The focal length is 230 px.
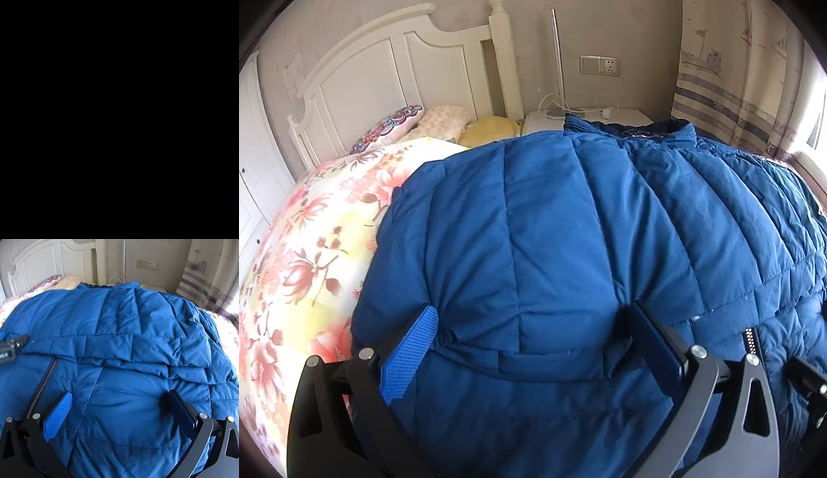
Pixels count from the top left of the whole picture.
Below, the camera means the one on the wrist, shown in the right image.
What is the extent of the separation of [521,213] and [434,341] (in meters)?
0.08

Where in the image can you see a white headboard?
(386, 66)

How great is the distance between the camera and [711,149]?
21.2 cm

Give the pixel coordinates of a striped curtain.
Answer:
(736, 74)

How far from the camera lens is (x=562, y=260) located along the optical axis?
0.328 feet

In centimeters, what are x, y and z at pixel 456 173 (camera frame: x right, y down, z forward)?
(-5.1, -4.7, 14.4)

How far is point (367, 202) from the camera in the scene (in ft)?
0.68

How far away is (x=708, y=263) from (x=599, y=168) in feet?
0.29

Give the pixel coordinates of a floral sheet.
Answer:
(313, 239)

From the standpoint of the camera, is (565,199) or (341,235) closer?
(565,199)

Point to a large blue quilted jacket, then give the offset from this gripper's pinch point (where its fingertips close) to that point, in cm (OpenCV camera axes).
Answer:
(552, 220), offset (1.0, -4.5, -2.0)

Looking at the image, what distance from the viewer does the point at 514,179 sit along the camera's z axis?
0.13 meters

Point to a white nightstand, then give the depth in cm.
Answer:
(631, 116), 72.1 cm

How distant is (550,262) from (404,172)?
0.25 m

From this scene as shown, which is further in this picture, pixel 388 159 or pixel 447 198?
pixel 388 159

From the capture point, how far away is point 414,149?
281mm

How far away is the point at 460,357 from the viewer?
96 mm

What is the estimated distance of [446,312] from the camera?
0.323 feet

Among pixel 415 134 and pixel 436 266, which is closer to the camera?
pixel 436 266

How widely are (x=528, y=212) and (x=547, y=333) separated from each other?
5.9 centimetres

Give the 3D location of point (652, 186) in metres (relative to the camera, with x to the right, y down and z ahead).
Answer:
(0.077, -0.036, 0.127)

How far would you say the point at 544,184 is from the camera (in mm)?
125
